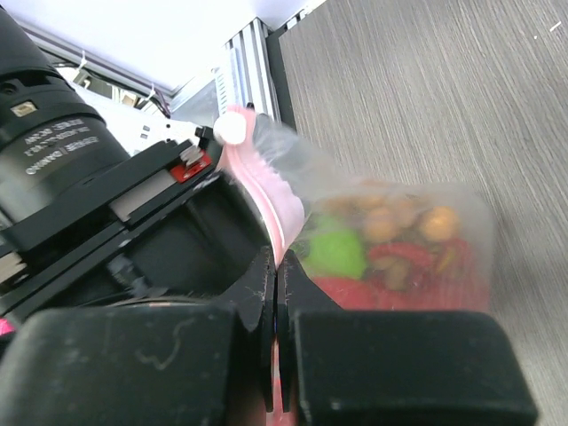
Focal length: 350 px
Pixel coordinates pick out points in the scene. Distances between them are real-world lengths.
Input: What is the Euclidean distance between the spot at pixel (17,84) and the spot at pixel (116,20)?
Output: ~0.594 m
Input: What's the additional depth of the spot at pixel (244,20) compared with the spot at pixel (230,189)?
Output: ~0.500 m
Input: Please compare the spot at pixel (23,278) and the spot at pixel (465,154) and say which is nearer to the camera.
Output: The spot at pixel (23,278)
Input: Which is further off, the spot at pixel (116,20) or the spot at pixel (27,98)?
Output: The spot at pixel (116,20)
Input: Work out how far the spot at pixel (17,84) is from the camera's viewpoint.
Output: ~0.141 m
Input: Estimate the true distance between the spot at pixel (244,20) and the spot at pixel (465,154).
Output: ~0.501 m
